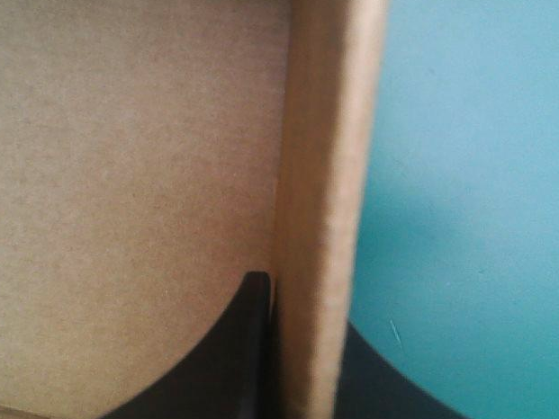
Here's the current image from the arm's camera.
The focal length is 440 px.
Who's closer to the camera, the spot at pixel (212, 404) or the spot at pixel (104, 298)?
A) the spot at pixel (104, 298)
B) the spot at pixel (212, 404)
Answer: B)
From where this photo was taken, how far away is the spot at pixel (43, 156)?
A) 8.4 cm
B) 21.2 cm
C) 13.3 cm
D) 5.3 cm
Answer: C)
Guess how far the spot at pixel (14, 257) is from the lens.
A) 14.2 cm
B) 24.3 cm
Answer: A)
What distance is the spot at pixel (51, 204) from the camera at?
A) 26.4 cm
B) 13.7 cm
C) 50.8 cm
Answer: B)
How far into the scene is the spot at pixel (498, 136), counting from the camera?
A) 3.1 cm
B) 14.0 cm
C) 6.6 cm
D) 1.5 cm
Answer: B)
